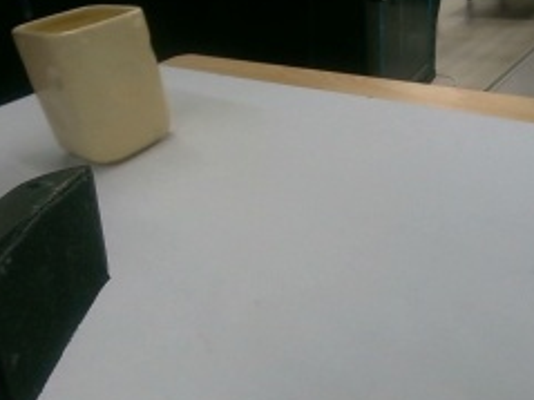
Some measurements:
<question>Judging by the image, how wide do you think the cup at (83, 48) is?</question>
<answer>10 cm</answer>
